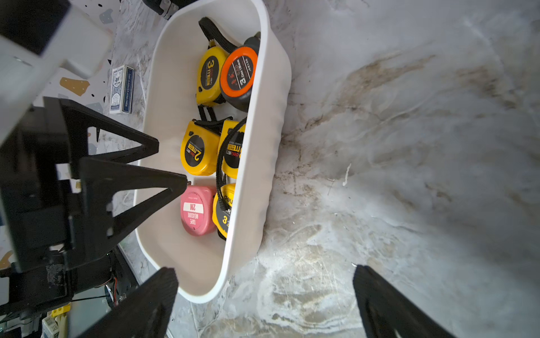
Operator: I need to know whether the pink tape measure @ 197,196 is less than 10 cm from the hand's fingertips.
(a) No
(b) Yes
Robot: (a)
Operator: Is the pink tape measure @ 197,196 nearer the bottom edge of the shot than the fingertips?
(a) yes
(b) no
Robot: (b)
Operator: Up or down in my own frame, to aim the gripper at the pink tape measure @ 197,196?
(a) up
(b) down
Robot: (b)
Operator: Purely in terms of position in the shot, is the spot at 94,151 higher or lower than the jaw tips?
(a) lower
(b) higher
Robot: (b)
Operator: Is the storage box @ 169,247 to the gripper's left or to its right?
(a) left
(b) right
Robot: (a)
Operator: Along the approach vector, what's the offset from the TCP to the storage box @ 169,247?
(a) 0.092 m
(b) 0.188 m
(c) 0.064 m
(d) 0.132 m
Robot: (a)
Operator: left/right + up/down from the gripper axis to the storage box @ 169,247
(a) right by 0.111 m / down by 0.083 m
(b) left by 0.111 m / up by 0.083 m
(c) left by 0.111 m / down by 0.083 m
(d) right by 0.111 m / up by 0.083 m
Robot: (c)
